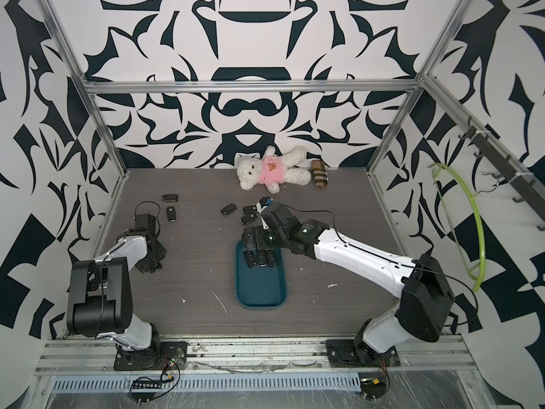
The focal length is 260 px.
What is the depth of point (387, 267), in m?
0.47
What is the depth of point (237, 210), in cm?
107.9
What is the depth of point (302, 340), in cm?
79.0
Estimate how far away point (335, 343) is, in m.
0.77
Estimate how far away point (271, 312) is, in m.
0.84
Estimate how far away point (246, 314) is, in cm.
83.1
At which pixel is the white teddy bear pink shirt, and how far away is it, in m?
(271, 170), 1.117 m
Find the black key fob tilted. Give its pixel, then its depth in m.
(227, 209), 1.063 m
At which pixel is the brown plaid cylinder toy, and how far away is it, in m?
(320, 176), 1.156 m
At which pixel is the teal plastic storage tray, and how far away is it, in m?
(264, 288), 0.875 m
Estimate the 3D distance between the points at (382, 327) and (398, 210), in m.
0.67
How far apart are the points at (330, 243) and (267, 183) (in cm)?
58.3
